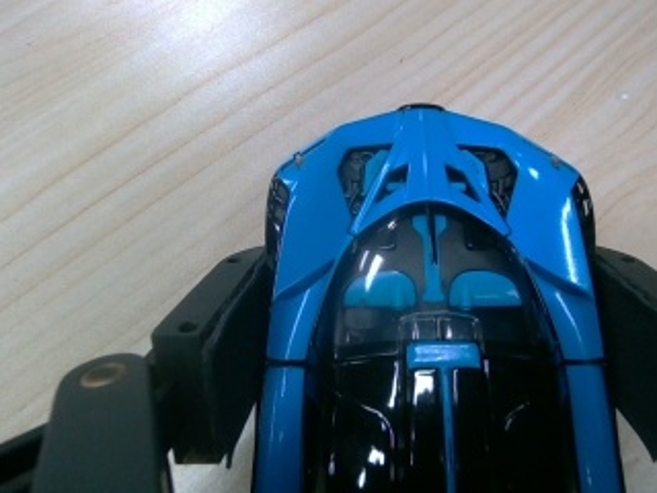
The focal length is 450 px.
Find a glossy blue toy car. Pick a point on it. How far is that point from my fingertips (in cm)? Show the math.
Where the fingertips would meet: pixel (422, 272), depth ≈ 11.2 cm
Glossy blue toy car: pixel (434, 395), depth ≈ 7.0 cm
Ahead = object depth - fingertip depth = 7.0 - 11.2 = -4.2 cm
Right of the fingertips ≈ -0.2 cm
Down from the fingertips ≈ 1.7 cm
Straight-line distance = √(ahead² + right² + down²) = √((-4.2)² + (-0.2)² + 1.7²) = 4.5 cm
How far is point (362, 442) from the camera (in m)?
0.069
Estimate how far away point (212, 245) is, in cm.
11.6
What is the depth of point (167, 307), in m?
0.110
